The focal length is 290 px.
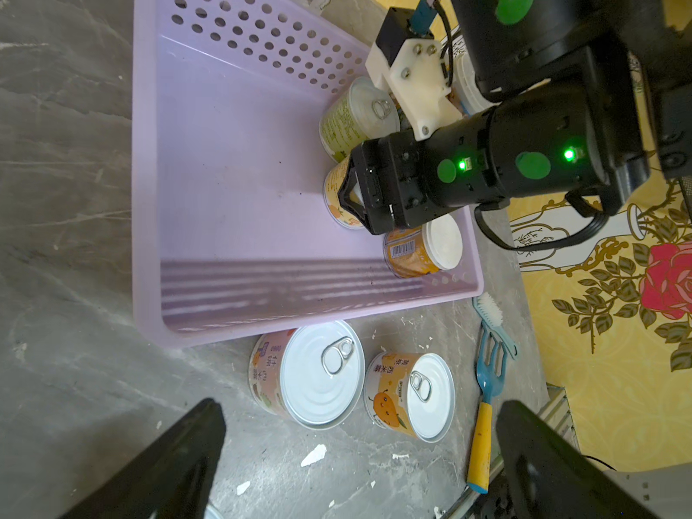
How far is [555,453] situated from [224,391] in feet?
0.740

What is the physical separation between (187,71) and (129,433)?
0.893 feet

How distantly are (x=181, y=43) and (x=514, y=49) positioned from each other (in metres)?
0.276

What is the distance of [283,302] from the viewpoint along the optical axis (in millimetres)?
276

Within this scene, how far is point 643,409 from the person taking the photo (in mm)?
542

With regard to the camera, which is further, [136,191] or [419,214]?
[419,214]

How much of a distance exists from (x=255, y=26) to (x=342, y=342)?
269 millimetres

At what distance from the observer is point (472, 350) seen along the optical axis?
454 mm

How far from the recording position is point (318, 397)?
0.707ft

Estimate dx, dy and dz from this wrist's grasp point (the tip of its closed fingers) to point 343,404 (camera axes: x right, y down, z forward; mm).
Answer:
(-5, 57, 130)

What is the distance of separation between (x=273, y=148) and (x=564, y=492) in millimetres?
310

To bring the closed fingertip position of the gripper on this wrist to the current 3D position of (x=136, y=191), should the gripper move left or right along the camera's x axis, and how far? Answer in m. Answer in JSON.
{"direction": "left", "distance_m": 0.110}

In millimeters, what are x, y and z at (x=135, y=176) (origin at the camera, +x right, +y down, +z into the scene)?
(-108, -40, 151)

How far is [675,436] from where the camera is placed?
1.672ft

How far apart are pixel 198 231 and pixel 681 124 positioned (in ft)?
0.933

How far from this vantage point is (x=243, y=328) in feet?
0.557

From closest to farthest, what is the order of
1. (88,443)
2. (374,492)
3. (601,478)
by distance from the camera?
(601,478) → (88,443) → (374,492)

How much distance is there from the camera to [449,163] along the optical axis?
192 millimetres

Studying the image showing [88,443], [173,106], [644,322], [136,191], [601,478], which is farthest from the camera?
[644,322]

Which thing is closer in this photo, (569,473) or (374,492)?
(569,473)

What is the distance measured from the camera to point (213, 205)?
254 millimetres

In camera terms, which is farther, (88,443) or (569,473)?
(88,443)

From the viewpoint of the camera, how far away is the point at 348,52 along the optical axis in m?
0.296

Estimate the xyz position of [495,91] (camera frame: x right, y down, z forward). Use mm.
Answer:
(80, -84, 150)

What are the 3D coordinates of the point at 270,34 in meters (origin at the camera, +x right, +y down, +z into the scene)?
(-0.069, -0.195, 0.265)

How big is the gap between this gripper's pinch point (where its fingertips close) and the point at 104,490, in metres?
0.064

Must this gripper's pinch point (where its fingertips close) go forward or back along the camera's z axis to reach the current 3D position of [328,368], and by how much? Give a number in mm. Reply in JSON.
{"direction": "forward", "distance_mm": 129}
